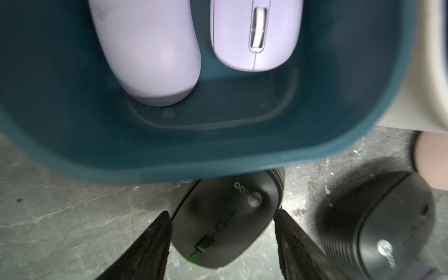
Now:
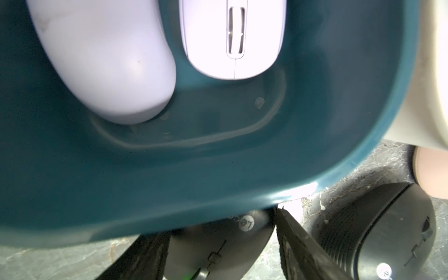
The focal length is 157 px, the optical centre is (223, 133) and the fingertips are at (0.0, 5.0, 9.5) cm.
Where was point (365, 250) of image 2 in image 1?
[367, 227]
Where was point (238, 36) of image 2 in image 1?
[260, 33]
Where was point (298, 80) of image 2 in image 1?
[309, 75]
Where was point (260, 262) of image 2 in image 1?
[267, 239]
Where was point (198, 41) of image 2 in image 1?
[224, 36]
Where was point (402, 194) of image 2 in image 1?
[404, 180]
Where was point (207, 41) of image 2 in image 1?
[233, 36]
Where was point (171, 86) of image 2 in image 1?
[197, 75]
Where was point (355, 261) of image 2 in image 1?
[357, 237]
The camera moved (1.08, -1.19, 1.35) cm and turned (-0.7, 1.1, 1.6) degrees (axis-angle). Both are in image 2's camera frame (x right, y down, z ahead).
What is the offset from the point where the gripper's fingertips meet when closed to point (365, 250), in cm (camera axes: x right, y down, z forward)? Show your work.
Match in image 1: (367, 227)
Lens distortion: small
With the camera's turn undone = (367, 227) rotated by (0.7, -1.1, -1.6) degrees = (363, 219)
Shift in y = 219 − 250 = -31 px
Pixels from centre = 219 − 133 = 86 px
Depth = (focal length × move down − pixels from centre × move ahead) / shift = (157 × (-1.19) − 86 × 1.35) / (-31) = (-186.83 − 116.1) / (-31) = -302.93 / (-31) = 9.8 cm
Right of the camera ≈ 8.8 cm
Down from the camera ≈ 6.8 cm
Offset = (right, down, depth) − fingertips = (8.8, 6.8, 9.8) − (0.0, 5.0, 9.5) = (8.8, 1.8, 0.3) cm
If I closed now, would that point be between the fingertips? no
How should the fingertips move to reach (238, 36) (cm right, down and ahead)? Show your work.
Match in image 1: (260, 33)
Lens distortion: small
With the camera's turn undone = (260, 33) rotated by (0.7, -1.1, -1.6) degrees = (254, 30)
Shift in x = 254 − 238 = 16 px
Pixels from centre = 254 − 223 = 31 px
Depth = (focal length × move right − pixels from centre × move ahead) / shift = (157 × 1.08 − 31 × 1.35) / 16 = (169.56 − 41.85) / 16 = 127.71 / 16 = 8.0 cm
Right of the camera ≈ 0.8 cm
Down from the camera ≈ -4.6 cm
Offset = (right, down, depth) − fingertips = (0.8, -4.6, 8.0) − (0.0, 5.0, 9.5) = (0.8, -9.6, -1.5) cm
If I closed now, would that point be between the fingertips? no
